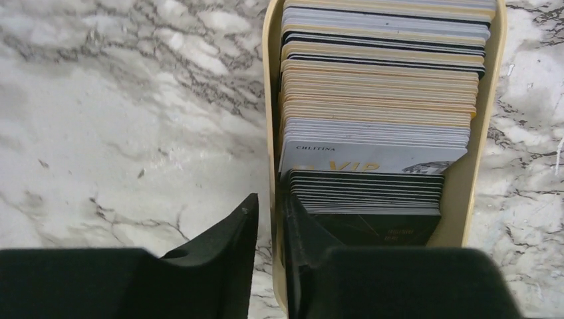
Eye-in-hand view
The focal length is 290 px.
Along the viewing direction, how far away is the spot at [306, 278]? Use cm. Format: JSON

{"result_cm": 5}

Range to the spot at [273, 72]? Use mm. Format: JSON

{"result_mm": 136}

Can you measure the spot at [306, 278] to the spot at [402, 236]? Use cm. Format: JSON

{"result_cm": 13}

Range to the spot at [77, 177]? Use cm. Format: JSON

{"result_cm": 17}

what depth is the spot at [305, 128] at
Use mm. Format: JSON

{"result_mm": 126}

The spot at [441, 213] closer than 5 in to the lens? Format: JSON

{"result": false}

